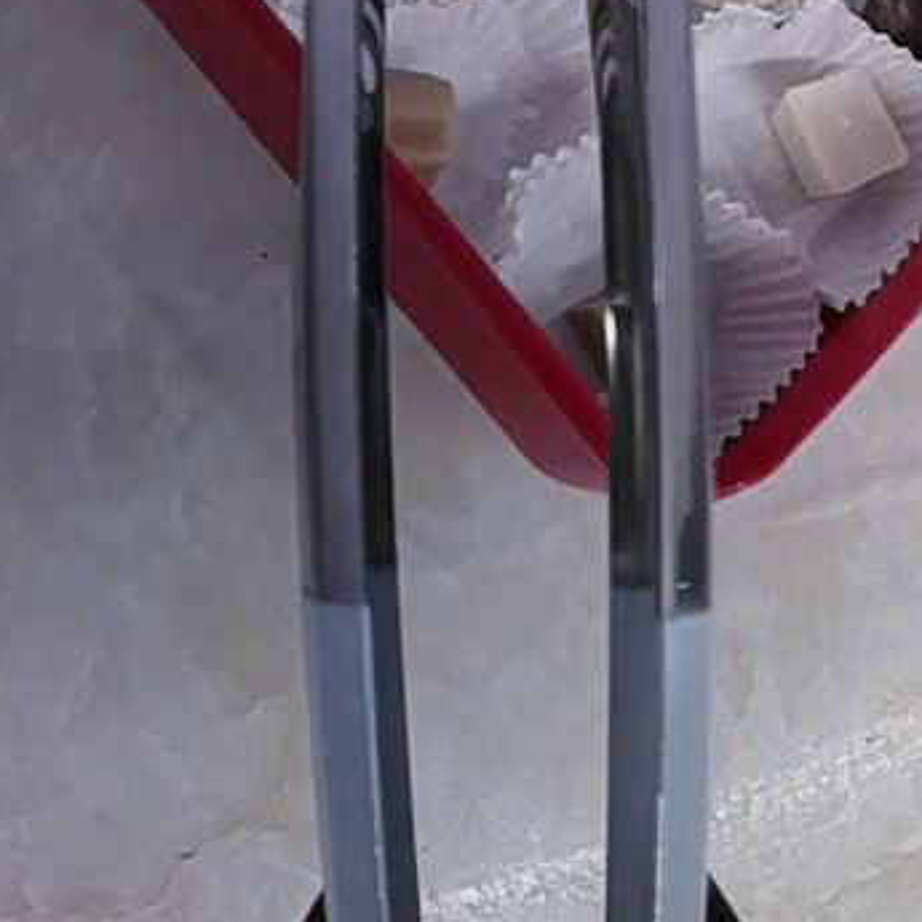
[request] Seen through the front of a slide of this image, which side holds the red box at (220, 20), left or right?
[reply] left
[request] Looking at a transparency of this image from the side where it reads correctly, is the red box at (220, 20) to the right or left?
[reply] left
